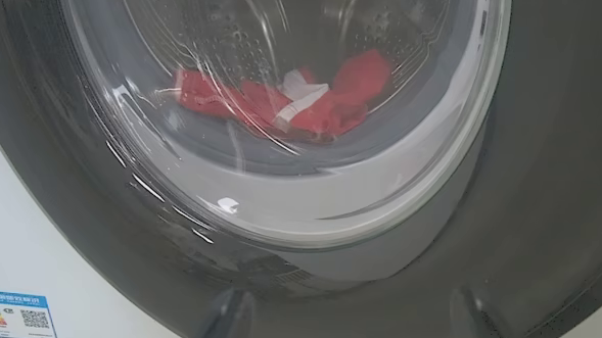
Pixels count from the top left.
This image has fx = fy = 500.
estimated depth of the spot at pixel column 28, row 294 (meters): 0.547
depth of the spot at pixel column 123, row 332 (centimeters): 57.4
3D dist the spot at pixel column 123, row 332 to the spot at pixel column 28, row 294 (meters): 0.106
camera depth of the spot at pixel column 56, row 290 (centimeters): 54.3
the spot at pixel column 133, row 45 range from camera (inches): 17.4
